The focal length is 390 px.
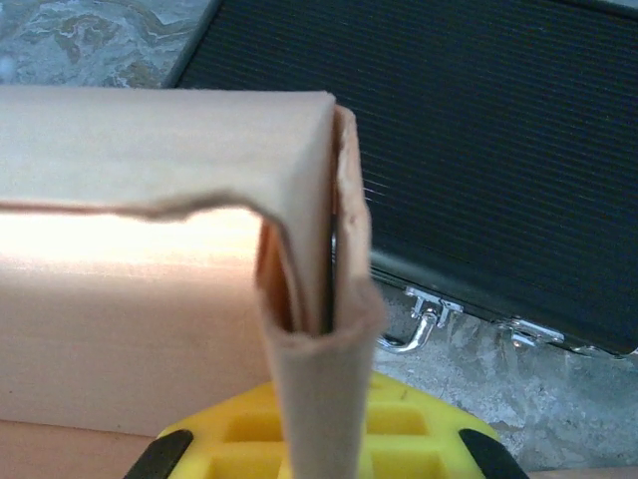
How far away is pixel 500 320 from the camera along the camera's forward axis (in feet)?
0.688

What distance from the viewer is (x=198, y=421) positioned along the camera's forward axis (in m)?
0.067

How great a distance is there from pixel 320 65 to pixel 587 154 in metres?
0.156

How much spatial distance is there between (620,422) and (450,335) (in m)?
0.108

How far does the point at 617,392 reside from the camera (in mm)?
233

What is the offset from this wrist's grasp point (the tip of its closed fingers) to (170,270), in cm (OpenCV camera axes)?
(-4.0, -2.7, 0.9)

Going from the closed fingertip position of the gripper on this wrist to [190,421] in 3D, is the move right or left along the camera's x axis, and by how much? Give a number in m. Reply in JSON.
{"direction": "left", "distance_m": 0.023}

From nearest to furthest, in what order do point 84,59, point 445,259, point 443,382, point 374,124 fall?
point 445,259 → point 374,124 → point 443,382 → point 84,59

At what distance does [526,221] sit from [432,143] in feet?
0.209

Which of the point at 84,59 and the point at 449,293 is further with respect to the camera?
the point at 84,59

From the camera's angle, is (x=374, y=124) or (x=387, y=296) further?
(x=387, y=296)

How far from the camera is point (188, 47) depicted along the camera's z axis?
0.238m

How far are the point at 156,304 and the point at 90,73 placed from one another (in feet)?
0.958

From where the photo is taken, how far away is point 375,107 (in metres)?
0.220

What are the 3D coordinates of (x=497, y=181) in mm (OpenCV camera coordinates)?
(94, -31, 205)

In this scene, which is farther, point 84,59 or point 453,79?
point 84,59

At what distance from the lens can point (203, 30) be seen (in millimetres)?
241

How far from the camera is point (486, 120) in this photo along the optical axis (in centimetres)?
21.5

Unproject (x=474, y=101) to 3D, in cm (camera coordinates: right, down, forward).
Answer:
(8.7, -7.8, 21.9)

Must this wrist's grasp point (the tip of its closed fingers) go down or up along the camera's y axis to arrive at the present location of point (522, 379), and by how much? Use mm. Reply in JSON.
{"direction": "down", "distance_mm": 50}

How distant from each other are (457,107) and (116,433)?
0.222m

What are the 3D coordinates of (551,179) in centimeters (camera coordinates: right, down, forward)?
(12.2, -3.2, 20.4)

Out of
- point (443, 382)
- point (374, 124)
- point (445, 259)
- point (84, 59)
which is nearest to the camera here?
point (445, 259)

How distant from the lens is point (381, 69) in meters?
0.227

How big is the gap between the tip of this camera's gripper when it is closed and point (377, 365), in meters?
0.159

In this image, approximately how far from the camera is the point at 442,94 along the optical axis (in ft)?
0.724

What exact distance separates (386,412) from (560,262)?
0.163 metres
